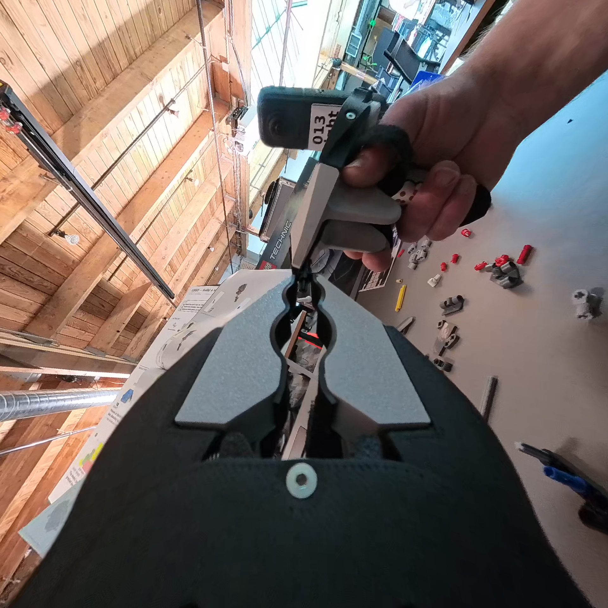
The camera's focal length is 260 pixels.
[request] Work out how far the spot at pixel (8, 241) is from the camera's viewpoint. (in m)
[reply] It's 2.361 m away.
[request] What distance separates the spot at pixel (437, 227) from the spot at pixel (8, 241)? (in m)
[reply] About 3.611 m, straight-line.
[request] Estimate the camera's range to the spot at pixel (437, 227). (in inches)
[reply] 7.4 in from the camera.
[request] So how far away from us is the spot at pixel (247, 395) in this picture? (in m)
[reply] The spot at pixel (247, 395) sits about 0.070 m away.
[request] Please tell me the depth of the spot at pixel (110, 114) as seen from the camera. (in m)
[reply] The spot at pixel (110, 114) sits about 2.531 m away.
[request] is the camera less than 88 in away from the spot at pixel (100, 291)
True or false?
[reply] false
